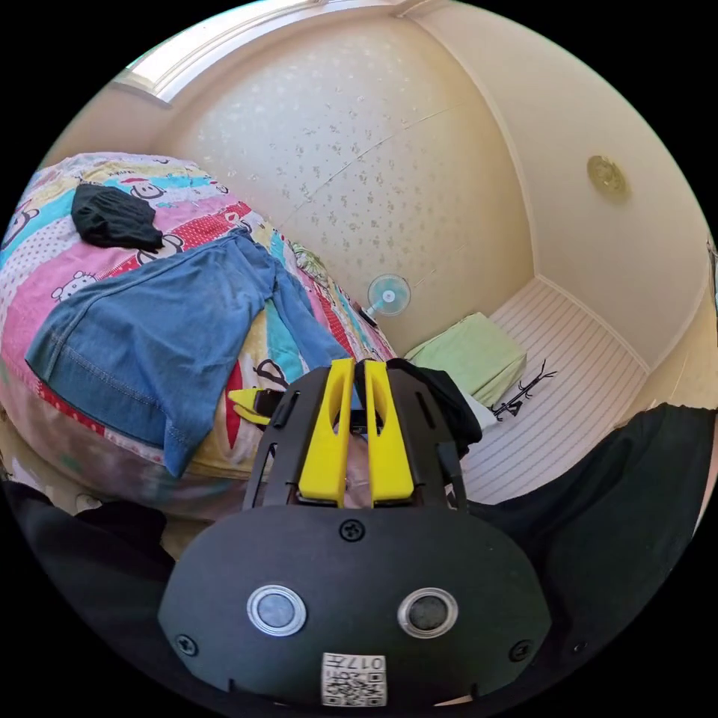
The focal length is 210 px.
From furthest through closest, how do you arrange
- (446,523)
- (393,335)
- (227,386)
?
(393,335) > (227,386) > (446,523)

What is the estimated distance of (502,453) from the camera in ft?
6.853

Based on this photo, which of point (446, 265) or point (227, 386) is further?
point (446, 265)

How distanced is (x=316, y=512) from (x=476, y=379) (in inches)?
104.72

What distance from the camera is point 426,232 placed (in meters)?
1.861

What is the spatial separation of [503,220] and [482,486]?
3.280 m

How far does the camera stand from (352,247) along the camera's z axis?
1.796 meters

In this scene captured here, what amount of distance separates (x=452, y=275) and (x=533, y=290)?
1.732m

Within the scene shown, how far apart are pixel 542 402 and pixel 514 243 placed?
83.96 inches

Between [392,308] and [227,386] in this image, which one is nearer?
[227,386]

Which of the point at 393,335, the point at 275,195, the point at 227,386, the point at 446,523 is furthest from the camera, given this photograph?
the point at 393,335

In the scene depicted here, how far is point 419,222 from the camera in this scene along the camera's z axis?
5.794ft

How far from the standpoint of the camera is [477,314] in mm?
2781

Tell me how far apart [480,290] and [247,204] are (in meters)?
2.914

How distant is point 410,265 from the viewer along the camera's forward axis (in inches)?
81.85

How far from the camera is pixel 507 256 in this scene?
2.270m

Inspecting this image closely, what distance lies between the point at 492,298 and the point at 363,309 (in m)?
2.099

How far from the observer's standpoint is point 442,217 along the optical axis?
1769 millimetres

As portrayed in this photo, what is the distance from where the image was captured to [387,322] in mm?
2511

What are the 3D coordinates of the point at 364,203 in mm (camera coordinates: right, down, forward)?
(18, -1444, 1538)

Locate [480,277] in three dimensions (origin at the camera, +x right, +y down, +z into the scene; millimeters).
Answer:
(1578, -1184, 2419)

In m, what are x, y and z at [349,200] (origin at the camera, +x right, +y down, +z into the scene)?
(-0.112, -1.440, 1.491)

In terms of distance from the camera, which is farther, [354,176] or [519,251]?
[519,251]
